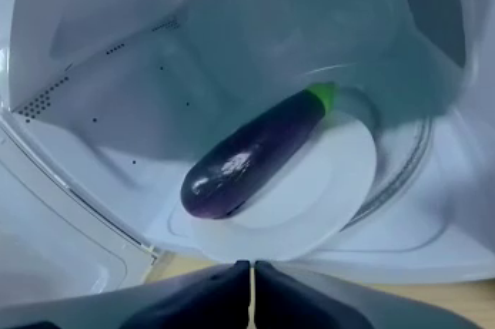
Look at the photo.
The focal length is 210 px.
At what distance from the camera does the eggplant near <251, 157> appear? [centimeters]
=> roughly 15.2 centimeters
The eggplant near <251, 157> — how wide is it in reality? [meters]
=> roughly 0.043 meters
